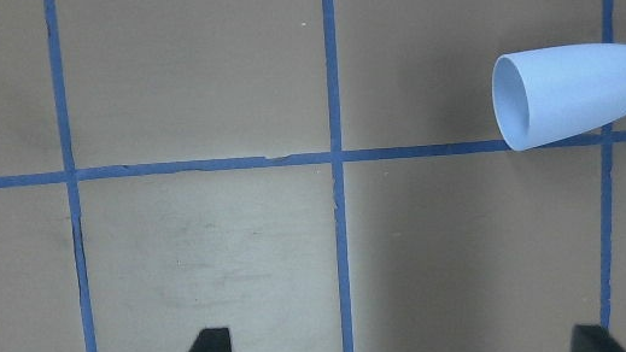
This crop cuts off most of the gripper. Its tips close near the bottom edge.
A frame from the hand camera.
- Tool tip moves 600 millimeters along its heading. Still short of the pale blue cup afterwards?
= no
- What translation, sideways and vertical only, points the jaws at the pale blue cup in millimeters?
= right: 137 / up: 63
